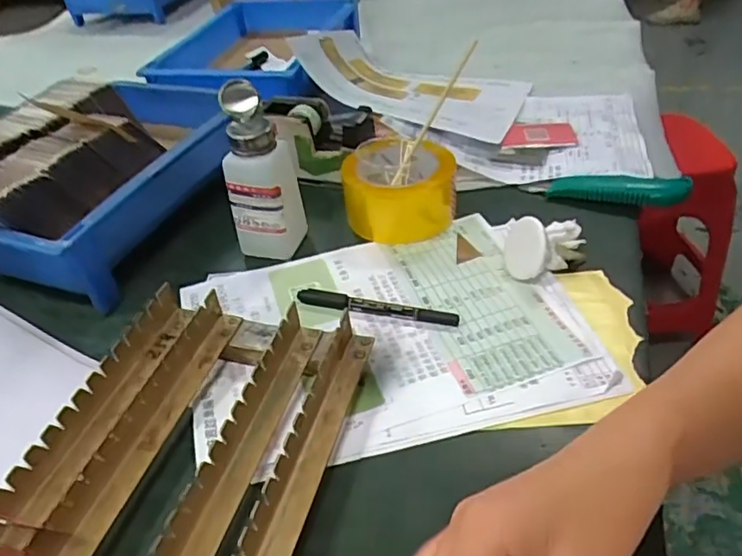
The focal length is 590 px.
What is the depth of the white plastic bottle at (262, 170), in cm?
52.3
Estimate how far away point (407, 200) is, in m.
0.54
